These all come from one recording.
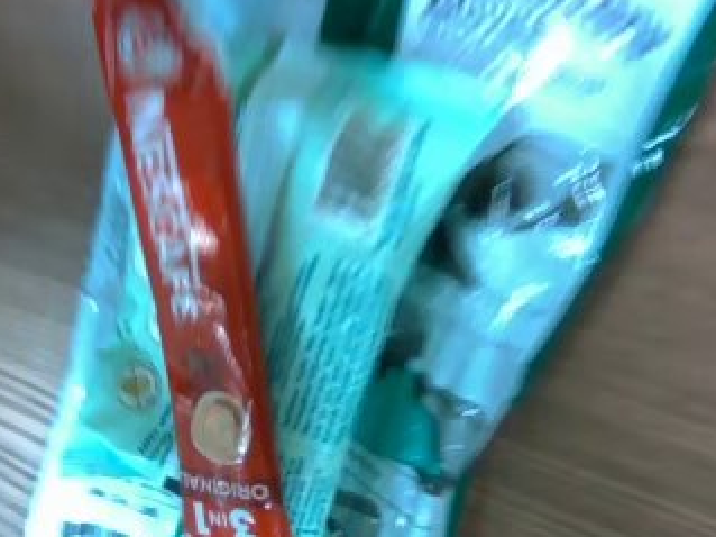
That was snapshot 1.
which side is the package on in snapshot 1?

right

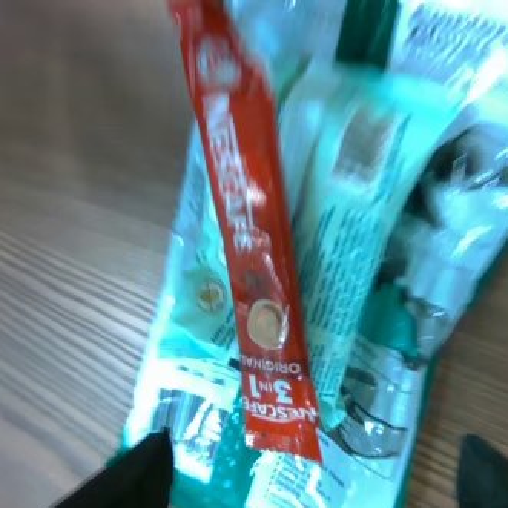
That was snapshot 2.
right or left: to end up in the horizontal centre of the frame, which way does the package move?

left

